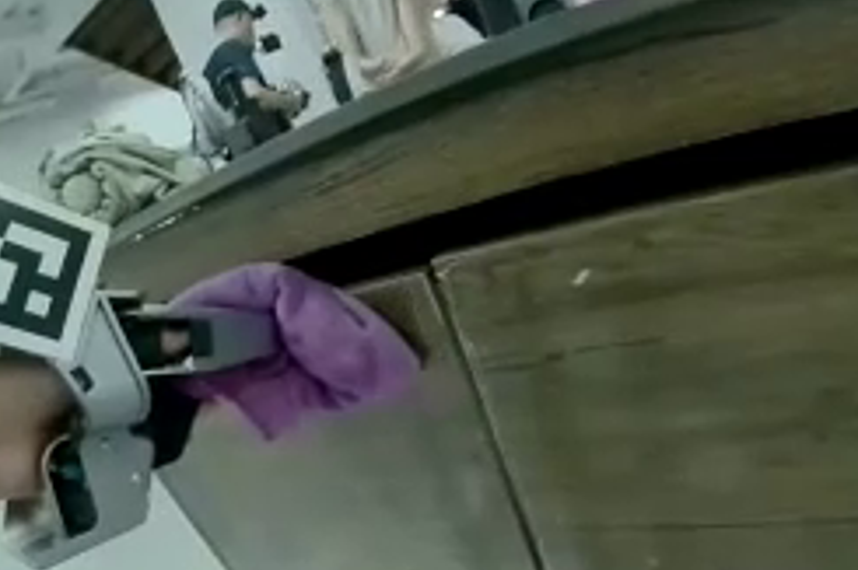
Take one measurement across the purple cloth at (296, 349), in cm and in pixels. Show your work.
True size ≈ 10.1 cm
Opposite edges: (269, 266), (320, 418)
Size in pixels = √((320 − 269)² + (418 − 266)²) = 160 px
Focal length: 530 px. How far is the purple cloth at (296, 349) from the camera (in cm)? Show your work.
Distance from the camera = focal length × true size ÷ size in pixels = 530 × 10.1 ÷ 160 = 33.5 cm
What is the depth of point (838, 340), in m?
0.20
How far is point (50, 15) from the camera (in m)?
3.57
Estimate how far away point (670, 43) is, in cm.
17.2
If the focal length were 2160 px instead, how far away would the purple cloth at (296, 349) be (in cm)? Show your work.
Distance from the camera = focal length × true size ÷ size in pixels = 2160 × 10.1 ÷ 160 = 136.3 cm
